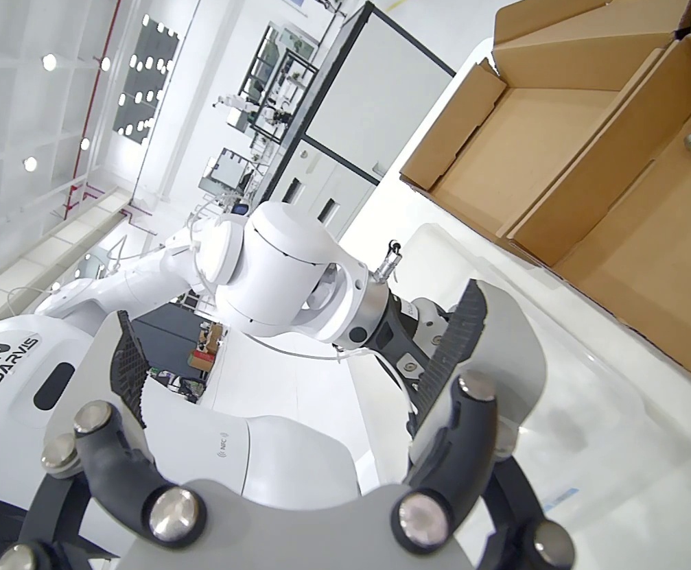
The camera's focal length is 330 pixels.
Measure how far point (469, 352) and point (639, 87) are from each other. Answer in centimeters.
The distance of point (469, 352) from point (639, 87) is about 34.7 cm.
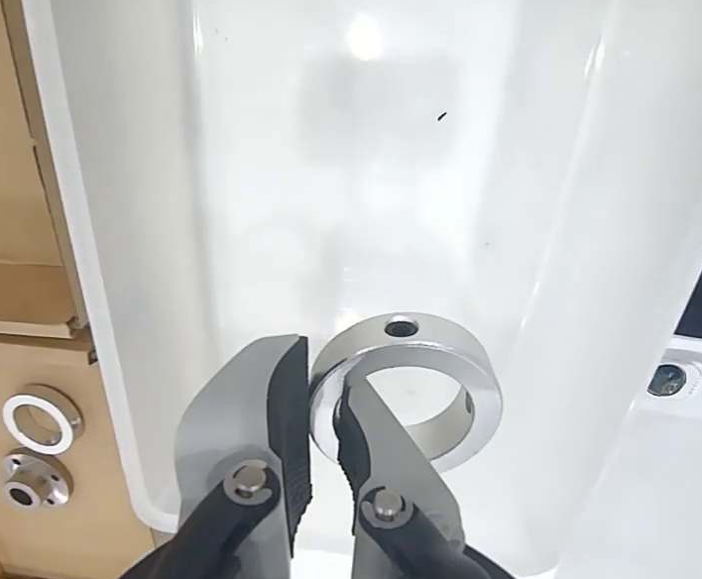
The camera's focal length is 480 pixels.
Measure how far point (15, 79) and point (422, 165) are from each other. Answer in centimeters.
The distance of point (15, 79) from point (422, 165) is about 19.7 cm.
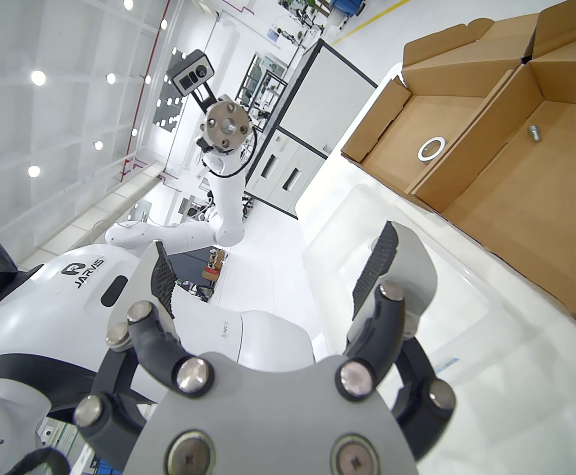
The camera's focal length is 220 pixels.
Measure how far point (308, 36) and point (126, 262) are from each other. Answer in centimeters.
The distance of point (308, 36) from point (126, 262) is about 620.8 cm.
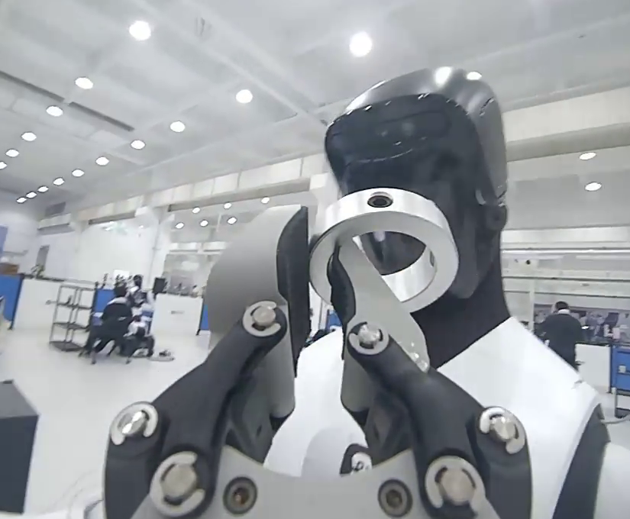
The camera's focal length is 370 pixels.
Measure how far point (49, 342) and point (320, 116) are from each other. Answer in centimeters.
The distance of point (49, 342) from point (320, 116) is about 547.8 cm.
